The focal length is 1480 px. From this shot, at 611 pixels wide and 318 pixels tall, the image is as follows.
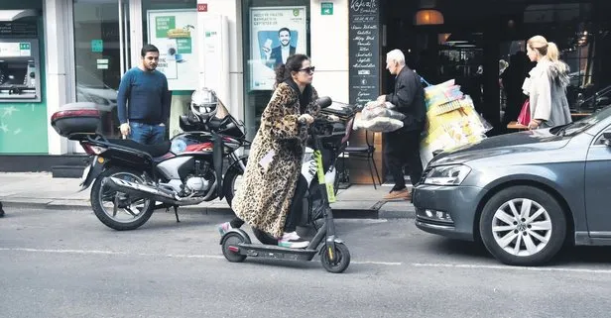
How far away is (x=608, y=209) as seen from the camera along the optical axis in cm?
1238

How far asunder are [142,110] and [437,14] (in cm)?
740

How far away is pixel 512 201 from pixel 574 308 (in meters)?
2.35

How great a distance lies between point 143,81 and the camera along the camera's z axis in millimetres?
18250

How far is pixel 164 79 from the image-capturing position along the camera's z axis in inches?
735

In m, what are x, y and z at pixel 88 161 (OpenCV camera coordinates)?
(-2.46, 0.03, 16.83)

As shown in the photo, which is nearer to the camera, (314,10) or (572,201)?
(572,201)

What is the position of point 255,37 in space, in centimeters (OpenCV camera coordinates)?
(-78, -190, 2302)

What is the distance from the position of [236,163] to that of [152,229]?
1260 millimetres

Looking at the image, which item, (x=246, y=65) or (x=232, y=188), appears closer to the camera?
(x=232, y=188)

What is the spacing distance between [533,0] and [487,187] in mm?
11471

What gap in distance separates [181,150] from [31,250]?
9.37ft

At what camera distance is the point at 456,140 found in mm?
18516

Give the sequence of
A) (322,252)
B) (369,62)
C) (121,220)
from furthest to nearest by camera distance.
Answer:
(369,62) → (121,220) → (322,252)

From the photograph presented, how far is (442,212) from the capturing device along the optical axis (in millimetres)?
13359

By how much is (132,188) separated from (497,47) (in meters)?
10.5

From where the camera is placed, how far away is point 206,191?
55.9 ft

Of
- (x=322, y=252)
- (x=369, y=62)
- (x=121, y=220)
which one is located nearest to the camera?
(x=322, y=252)

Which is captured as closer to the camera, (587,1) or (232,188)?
(232,188)

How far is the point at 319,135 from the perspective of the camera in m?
14.1

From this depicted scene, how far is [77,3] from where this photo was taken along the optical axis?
82.6 feet

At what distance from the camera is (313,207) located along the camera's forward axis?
1444cm

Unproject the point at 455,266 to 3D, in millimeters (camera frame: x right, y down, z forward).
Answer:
(1316, 947, 12969)
